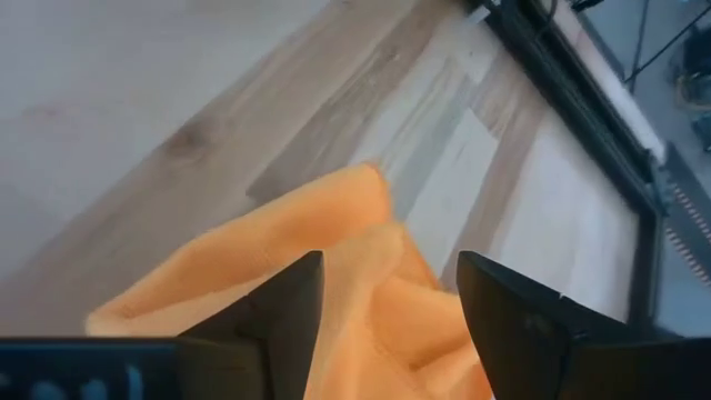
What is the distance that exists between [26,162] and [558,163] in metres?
0.396

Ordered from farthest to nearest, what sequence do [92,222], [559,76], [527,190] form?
[559,76], [527,190], [92,222]

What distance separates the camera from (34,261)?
0.137 metres

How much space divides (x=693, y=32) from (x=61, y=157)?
539.4cm

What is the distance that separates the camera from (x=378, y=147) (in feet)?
0.787

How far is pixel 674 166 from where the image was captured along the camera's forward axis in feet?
9.601

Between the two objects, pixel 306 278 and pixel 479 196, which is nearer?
pixel 306 278

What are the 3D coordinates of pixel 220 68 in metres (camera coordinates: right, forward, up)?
(-0.074, 0.194, 0.073)

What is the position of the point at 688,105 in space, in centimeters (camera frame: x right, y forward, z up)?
(320.7, 346.5, 94.5)

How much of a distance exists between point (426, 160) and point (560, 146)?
7.63 inches

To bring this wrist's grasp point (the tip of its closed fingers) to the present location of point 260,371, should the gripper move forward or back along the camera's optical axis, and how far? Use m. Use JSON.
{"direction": "back", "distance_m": 0.052}

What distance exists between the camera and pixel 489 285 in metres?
0.085

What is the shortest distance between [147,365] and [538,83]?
41.4cm

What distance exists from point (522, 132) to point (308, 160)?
0.741 ft

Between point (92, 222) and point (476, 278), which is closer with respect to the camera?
point (476, 278)

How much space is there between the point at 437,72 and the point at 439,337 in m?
0.200

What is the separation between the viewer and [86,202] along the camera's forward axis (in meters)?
0.150

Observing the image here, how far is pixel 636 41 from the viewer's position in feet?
10.151

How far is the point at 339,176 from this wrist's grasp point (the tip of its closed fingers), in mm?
94

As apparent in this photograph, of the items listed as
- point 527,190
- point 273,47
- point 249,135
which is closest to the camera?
point 249,135

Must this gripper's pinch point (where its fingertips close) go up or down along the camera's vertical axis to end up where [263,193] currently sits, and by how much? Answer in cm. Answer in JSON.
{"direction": "up", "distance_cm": 2.3}

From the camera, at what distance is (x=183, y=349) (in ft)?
0.120

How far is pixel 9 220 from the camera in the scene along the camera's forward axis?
0.136m

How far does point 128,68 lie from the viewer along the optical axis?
0.170 metres

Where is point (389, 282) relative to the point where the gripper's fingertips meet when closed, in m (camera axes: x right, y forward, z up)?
(0.007, 0.089, -0.025)

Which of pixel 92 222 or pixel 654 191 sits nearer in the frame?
pixel 92 222

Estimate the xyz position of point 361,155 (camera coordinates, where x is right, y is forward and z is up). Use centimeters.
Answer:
(0.3, 23.1, 3.0)
